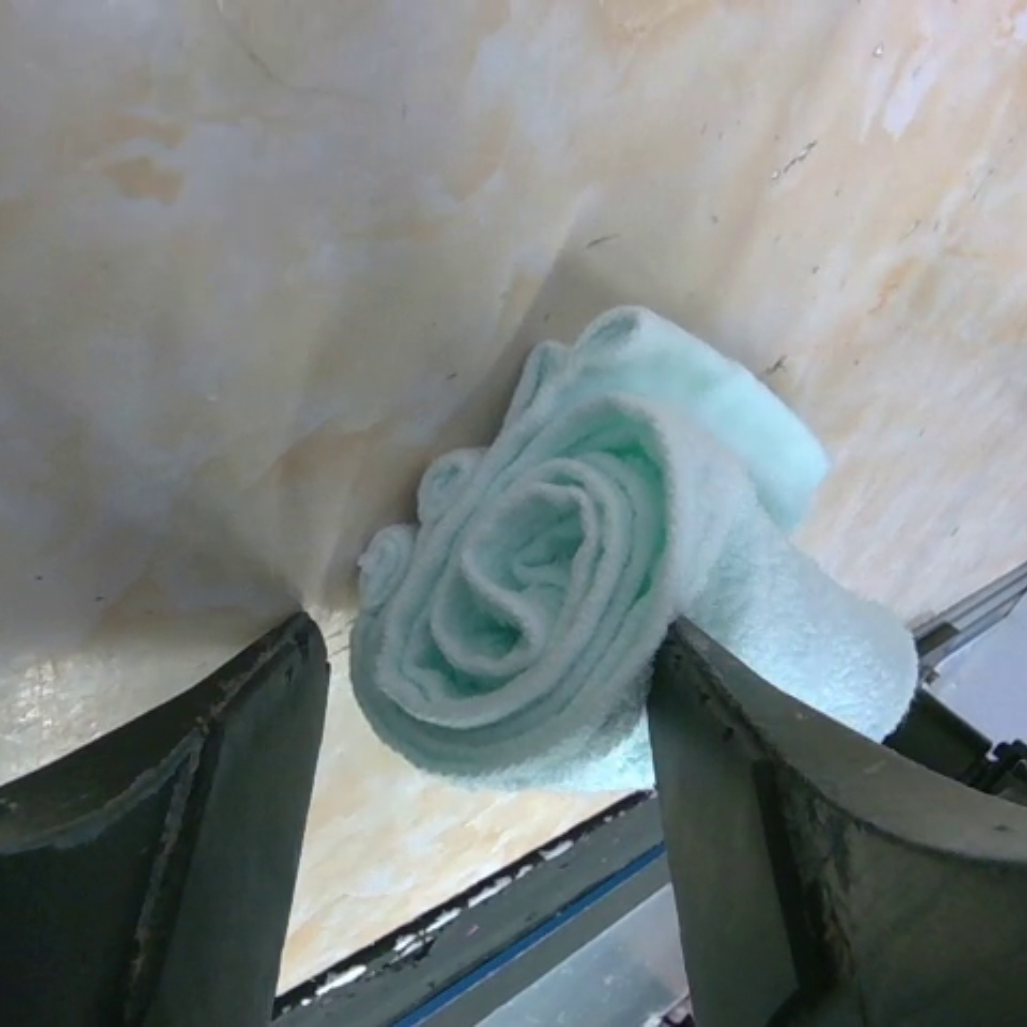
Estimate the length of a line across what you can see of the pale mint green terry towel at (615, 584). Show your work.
Physical span ≈ 5.9 cm
Edges: (567, 348), (645, 725)
Span in the image = √((645 − 567)² + (725 − 348)²) = 385 px
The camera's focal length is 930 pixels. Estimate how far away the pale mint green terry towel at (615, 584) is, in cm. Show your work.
Distance = focal length × physical span / span in the image = 930 × 5.9 / 385 = 14.3 cm
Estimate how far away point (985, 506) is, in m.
0.445
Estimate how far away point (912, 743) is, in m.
0.496
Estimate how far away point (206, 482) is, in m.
0.117
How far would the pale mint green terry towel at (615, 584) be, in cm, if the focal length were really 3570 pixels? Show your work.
Distance = focal length × physical span / span in the image = 3570 × 5.9 / 385 = 54.7 cm
